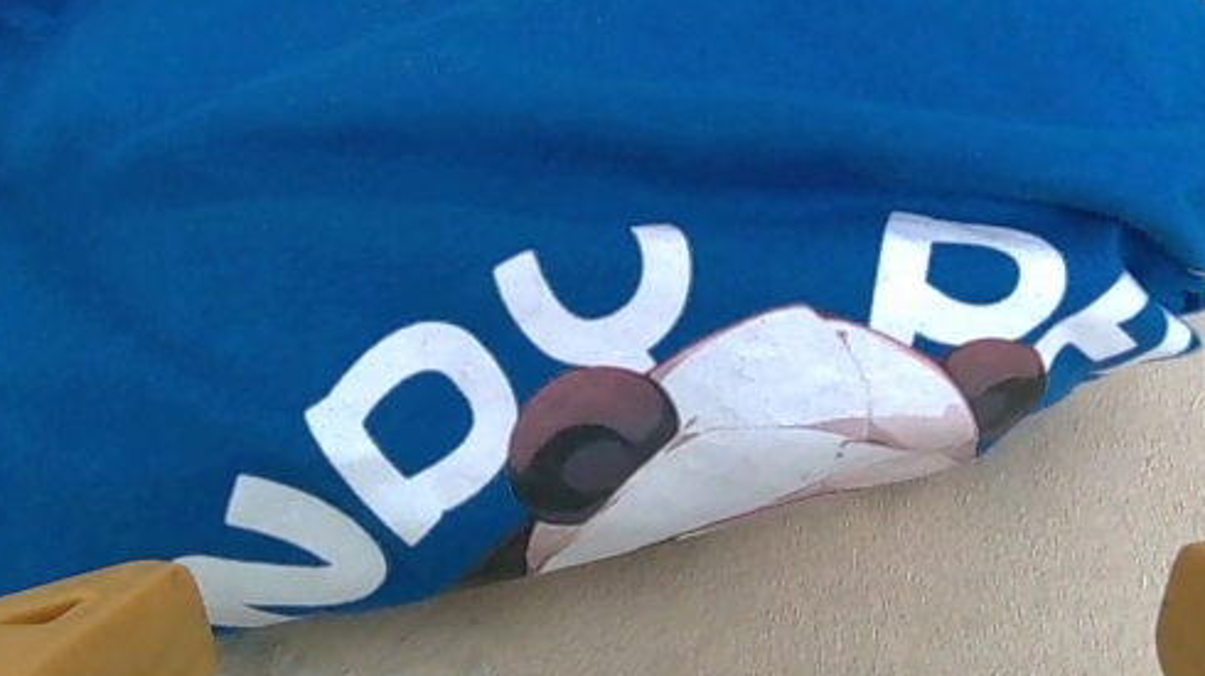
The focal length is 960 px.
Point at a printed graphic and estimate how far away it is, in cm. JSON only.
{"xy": [788, 409], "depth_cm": 14.4}
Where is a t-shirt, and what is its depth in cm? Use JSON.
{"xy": [367, 249], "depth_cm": 14.8}
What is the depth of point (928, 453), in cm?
15.5
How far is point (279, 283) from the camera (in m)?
0.146
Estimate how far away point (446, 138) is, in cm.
15.3
